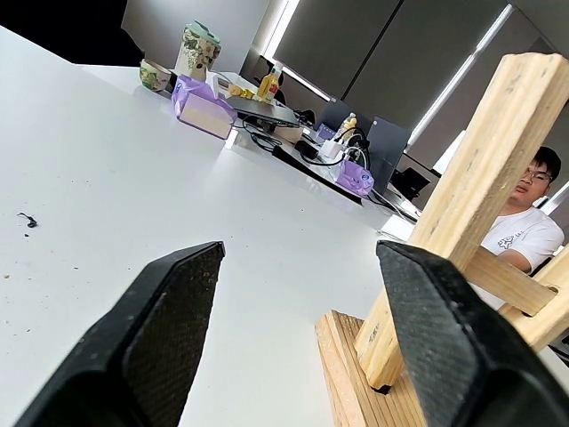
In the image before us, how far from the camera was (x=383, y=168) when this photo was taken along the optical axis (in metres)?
0.946

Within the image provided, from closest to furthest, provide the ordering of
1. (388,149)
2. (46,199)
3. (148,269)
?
(148,269), (46,199), (388,149)

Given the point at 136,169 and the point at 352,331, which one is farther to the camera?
the point at 136,169

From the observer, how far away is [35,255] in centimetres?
16.0

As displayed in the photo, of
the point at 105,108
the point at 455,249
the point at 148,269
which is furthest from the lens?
the point at 105,108

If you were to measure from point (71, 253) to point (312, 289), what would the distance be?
0.668ft

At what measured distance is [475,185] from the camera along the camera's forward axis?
0.491ft

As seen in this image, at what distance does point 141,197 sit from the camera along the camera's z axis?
25.6cm

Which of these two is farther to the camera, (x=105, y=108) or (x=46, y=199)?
(x=105, y=108)

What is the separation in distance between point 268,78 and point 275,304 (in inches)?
43.73

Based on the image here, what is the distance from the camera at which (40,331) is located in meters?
0.132

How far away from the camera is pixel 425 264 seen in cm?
6.9

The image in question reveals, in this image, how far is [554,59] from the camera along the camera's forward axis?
12.4cm

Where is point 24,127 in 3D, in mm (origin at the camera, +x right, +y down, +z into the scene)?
(-246, -94, 244)

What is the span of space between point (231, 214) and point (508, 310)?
28.0cm

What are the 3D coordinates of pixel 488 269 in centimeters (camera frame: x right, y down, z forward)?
(13.1, 2.6, 18.3)

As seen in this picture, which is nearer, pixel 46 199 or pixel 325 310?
pixel 46 199

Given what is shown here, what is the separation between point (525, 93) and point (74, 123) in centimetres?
39.5

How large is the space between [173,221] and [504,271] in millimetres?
268

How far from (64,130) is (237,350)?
0.933ft

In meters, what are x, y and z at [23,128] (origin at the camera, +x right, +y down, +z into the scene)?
(-0.246, -0.093, 0.243)

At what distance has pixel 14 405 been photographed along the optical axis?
4.17 inches

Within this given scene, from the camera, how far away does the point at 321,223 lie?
457 mm
